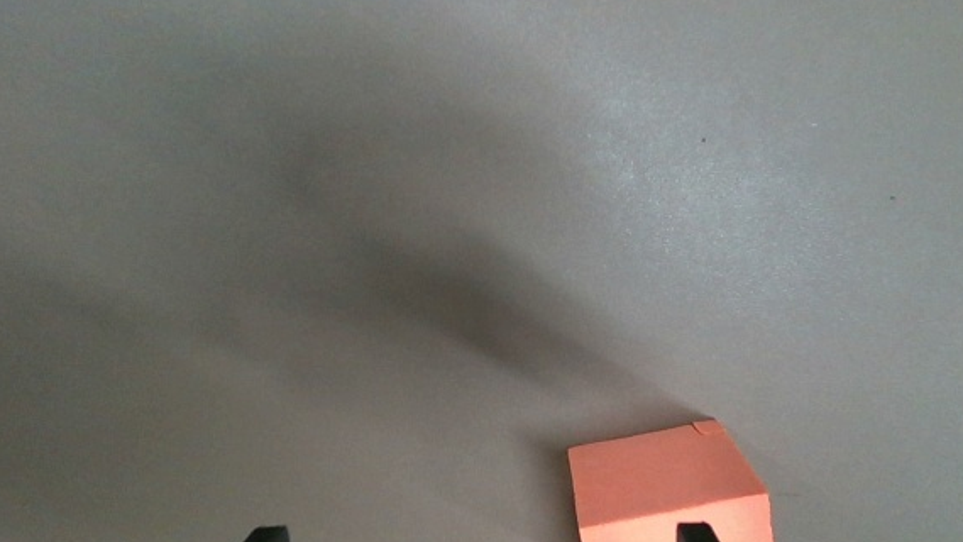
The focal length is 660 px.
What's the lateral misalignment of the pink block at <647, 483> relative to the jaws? 5.3cm to the right
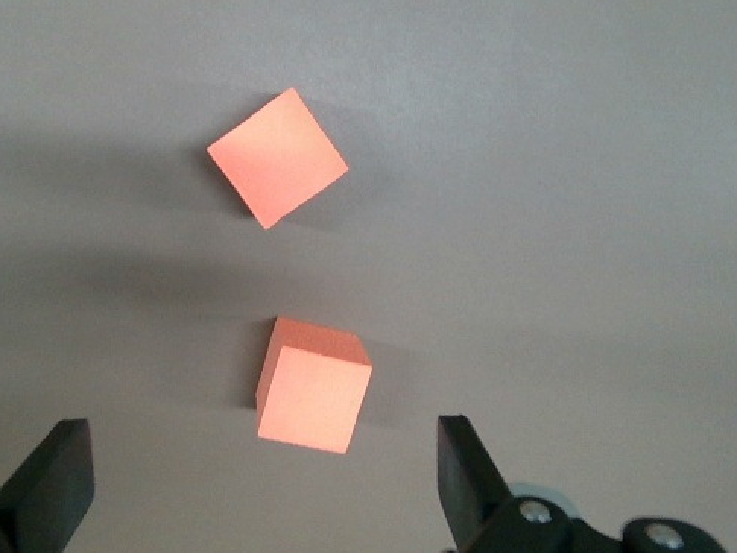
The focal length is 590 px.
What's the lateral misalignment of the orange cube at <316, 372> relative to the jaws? 2.1cm to the right
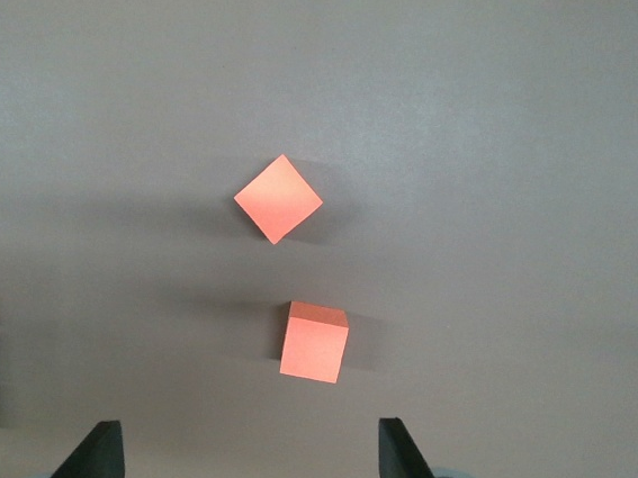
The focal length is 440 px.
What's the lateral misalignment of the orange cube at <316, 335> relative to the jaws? 5.0cm to the right
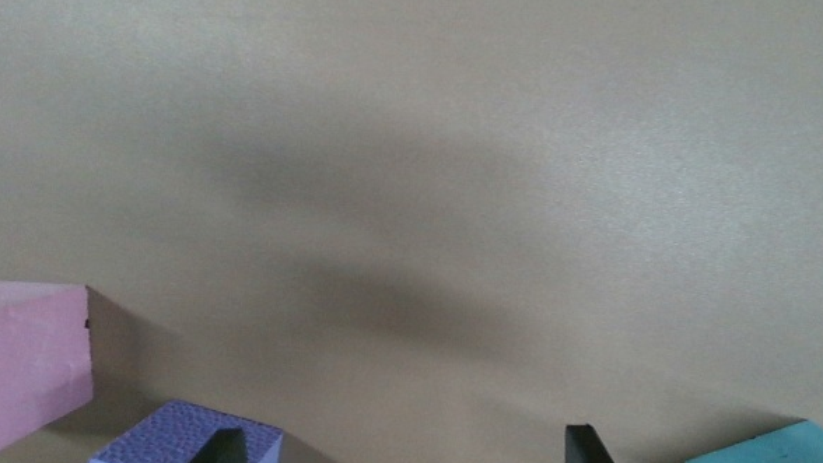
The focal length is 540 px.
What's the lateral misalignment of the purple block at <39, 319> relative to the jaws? 16.8cm to the left
